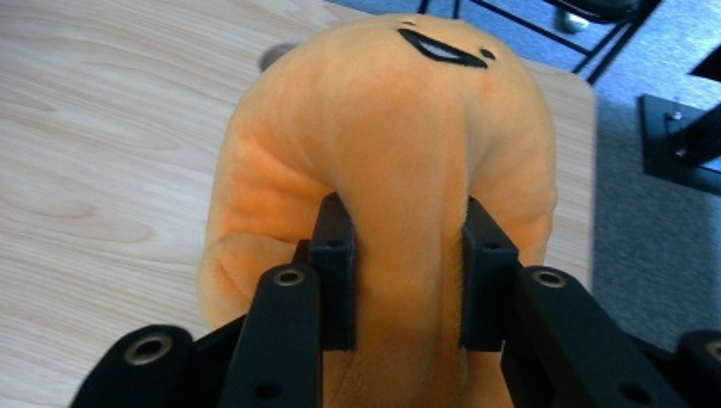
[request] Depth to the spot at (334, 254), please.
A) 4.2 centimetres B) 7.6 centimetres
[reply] B)
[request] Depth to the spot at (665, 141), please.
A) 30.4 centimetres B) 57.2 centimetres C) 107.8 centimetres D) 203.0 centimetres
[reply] C)
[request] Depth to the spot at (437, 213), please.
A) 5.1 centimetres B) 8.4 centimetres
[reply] B)
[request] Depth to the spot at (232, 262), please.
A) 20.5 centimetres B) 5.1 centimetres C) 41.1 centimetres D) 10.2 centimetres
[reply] D)
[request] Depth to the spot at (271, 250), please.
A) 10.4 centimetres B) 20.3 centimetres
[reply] A)
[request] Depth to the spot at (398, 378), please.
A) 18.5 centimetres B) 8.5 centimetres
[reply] B)
